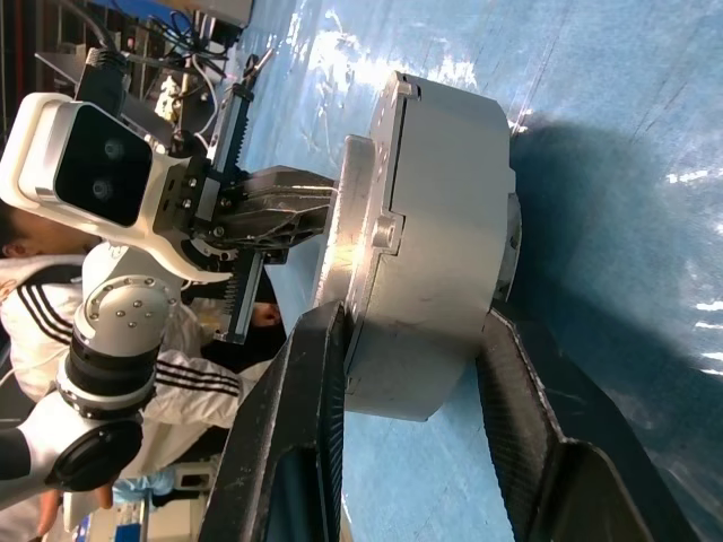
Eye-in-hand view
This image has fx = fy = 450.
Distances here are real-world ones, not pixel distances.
> The spot at pixel (346,209) is how far from the spot at pixel (537,111)?
~6 centimetres
> Report the depth value at the spot at pixel (537,111).
~12 centimetres
> distance camera the spot at pixel (322,104)
~30 centimetres
> I'd like the distance from the camera to the spot at pixel (102,206).
~18 centimetres
> Can you tell how far the spot at pixel (346,209) is from the camera?
~10 centimetres
> i need the depth for the spot at pixel (698,37)
~8 centimetres
